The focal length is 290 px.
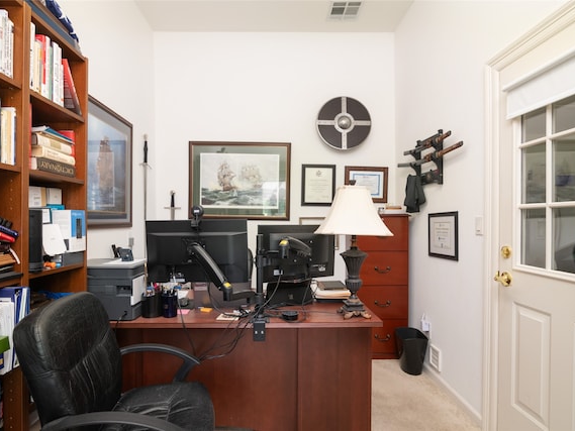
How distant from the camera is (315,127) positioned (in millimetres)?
3241

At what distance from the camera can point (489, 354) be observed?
1870mm

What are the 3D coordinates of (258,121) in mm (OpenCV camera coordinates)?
(-328, -1039, 3204)

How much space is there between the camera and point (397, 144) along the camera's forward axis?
3.22m

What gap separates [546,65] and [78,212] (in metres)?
2.43

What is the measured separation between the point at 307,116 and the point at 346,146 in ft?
1.79

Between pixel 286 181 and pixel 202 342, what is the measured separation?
6.32 feet

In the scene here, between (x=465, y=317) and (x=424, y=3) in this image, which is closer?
(x=465, y=317)

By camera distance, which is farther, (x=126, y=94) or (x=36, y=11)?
(x=126, y=94)

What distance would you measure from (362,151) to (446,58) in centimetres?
115

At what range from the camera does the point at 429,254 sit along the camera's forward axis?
8.47ft

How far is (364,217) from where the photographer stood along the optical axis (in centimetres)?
161

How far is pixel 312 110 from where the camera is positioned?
3.24 meters

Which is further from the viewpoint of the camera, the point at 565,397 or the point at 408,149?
the point at 408,149

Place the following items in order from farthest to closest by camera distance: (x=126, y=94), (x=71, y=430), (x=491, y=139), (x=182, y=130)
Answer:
(x=182, y=130), (x=126, y=94), (x=491, y=139), (x=71, y=430)

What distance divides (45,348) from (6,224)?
1.73ft

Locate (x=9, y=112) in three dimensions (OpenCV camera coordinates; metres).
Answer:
(-1.10, -0.41, 1.12)

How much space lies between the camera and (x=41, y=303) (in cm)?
139

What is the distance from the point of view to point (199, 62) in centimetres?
316

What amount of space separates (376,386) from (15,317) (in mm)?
2377

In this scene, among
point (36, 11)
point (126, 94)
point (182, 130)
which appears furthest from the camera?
point (182, 130)

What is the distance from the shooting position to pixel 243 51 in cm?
317

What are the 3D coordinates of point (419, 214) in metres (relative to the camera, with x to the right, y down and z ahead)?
(1.24, -0.01, 2.77)
